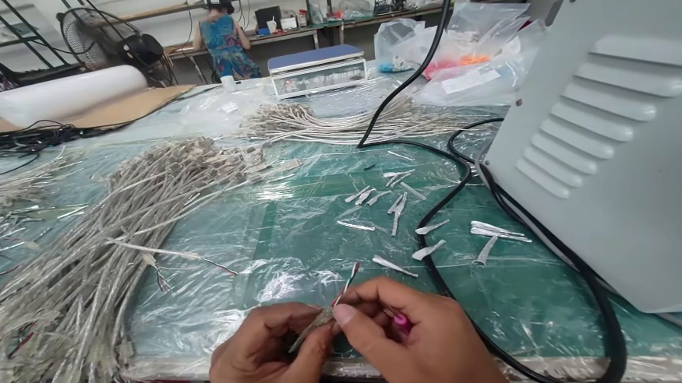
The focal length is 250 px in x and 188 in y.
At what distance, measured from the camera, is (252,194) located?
15.01 inches

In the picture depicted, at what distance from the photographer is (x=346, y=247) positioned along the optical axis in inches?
10.98

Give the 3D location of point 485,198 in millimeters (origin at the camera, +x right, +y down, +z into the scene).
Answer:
(181, 14, 346)

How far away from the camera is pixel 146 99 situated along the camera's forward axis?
0.91 m

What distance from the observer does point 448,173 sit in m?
0.39

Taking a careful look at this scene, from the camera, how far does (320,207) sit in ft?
1.12

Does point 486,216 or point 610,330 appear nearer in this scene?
point 610,330

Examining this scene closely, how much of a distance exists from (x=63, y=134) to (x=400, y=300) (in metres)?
1.07

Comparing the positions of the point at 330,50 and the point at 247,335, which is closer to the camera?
the point at 247,335

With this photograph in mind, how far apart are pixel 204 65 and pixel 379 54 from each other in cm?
315.1

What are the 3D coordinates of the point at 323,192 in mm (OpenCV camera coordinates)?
(-29, 4, 372)

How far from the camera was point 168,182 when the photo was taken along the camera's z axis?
14.75 inches

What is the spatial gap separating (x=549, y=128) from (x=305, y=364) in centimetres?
32.6

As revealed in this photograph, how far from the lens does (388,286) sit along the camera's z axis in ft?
0.56

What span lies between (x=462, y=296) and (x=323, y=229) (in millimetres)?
161

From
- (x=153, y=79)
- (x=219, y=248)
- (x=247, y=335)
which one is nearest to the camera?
(x=247, y=335)

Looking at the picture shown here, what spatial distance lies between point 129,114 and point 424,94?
37.39 inches

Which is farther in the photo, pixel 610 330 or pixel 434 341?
pixel 610 330

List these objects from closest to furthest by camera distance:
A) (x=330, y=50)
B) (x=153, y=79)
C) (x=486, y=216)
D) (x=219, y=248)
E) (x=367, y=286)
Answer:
1. (x=367, y=286)
2. (x=219, y=248)
3. (x=486, y=216)
4. (x=330, y=50)
5. (x=153, y=79)

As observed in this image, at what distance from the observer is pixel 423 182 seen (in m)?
0.38

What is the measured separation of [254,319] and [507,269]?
0.24 metres

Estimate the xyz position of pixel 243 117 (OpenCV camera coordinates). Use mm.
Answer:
(-270, -265, 660)

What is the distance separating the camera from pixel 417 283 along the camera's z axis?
0.790 feet
